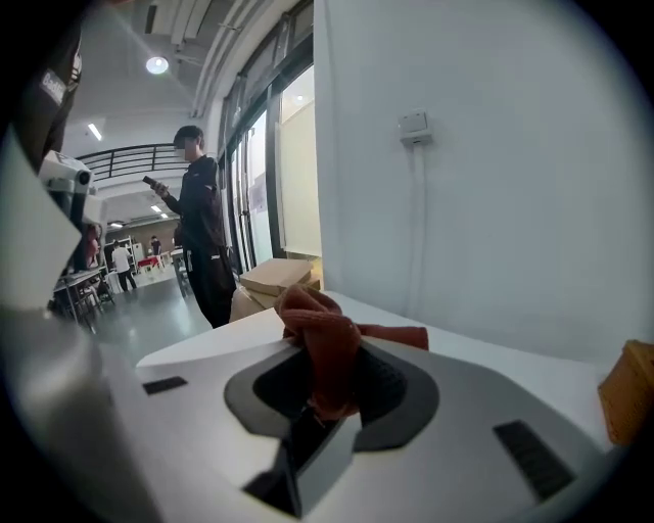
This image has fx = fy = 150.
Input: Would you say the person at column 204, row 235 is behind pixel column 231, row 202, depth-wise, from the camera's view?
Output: No.
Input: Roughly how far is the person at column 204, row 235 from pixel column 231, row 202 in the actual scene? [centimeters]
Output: 170.4 cm.
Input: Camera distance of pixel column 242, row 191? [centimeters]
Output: 177.0 cm.
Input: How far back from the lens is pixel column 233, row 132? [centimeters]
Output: 175.1 cm.
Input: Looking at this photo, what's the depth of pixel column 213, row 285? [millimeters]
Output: 851 mm.
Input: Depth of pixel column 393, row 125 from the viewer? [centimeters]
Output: 34.0 cm.
